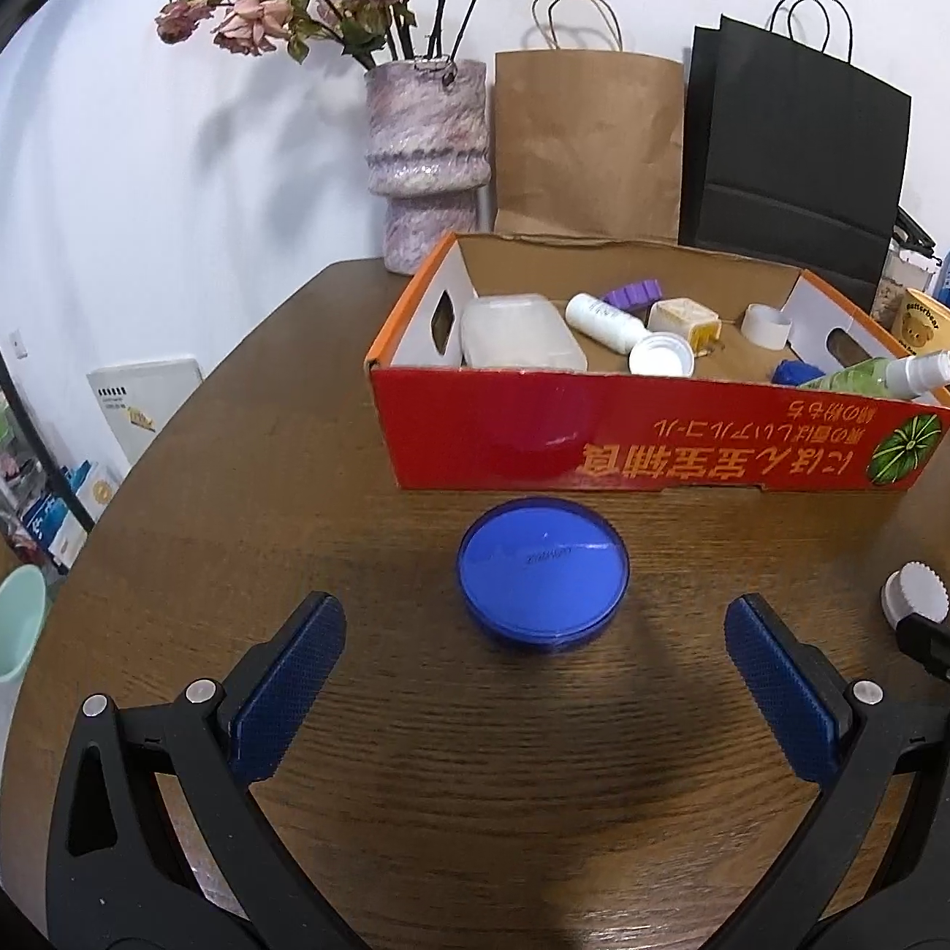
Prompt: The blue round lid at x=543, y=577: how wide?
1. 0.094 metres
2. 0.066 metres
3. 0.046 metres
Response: 2. 0.066 metres

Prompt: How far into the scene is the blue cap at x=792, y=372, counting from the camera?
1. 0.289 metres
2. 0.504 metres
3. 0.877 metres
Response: 1. 0.289 metres

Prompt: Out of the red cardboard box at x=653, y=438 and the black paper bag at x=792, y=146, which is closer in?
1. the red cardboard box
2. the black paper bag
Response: 1. the red cardboard box

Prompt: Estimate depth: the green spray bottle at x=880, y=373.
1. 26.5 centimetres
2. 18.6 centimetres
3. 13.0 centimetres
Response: 2. 18.6 centimetres

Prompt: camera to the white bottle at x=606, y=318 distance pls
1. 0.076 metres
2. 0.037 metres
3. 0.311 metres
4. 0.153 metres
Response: 3. 0.311 metres

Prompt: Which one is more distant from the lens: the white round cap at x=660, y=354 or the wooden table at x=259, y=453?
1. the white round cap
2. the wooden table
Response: 1. the white round cap

